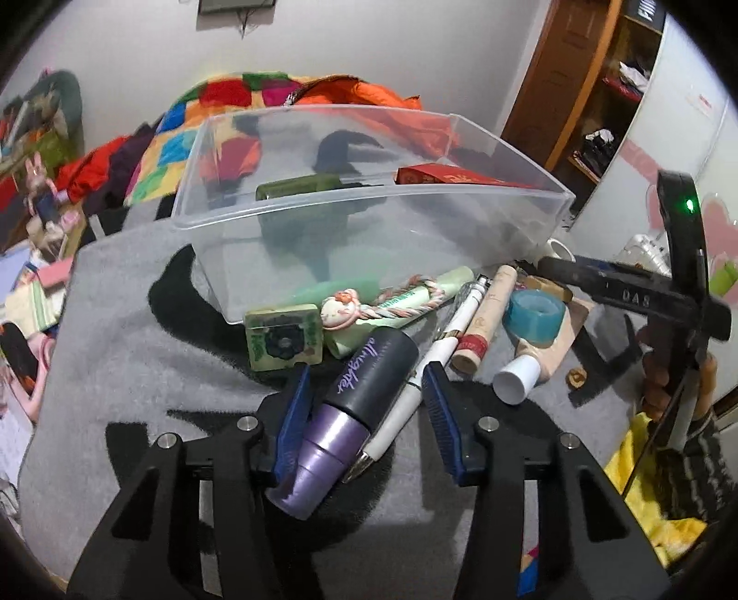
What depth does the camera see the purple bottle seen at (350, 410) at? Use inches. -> 3.9 inches.
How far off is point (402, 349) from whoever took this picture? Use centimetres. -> I'd estimate 11.9 centimetres.
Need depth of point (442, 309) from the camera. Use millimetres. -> 168 millimetres.
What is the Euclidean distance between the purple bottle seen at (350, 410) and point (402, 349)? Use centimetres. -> I get 3.5 centimetres.
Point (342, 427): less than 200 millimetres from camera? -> yes
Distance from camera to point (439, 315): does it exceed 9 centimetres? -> yes
